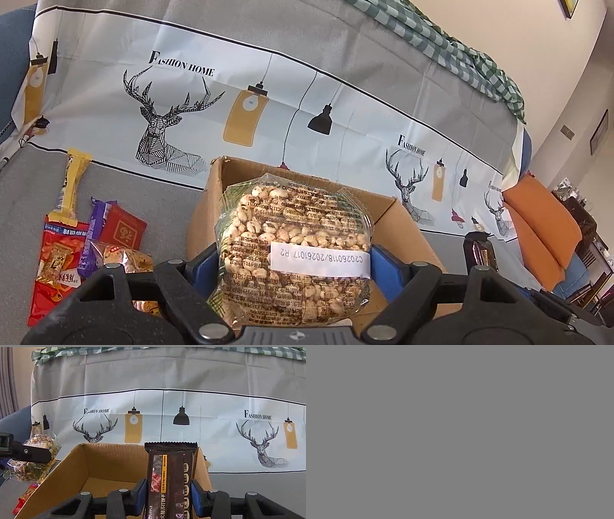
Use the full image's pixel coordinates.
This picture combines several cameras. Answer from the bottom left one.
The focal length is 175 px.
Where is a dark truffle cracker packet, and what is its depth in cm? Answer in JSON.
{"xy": [169, 486], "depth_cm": 12.3}
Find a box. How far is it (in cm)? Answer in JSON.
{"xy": [61, 479], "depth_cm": 29.3}
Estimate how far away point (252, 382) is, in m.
0.58
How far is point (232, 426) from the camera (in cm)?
59.1
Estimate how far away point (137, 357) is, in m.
0.57
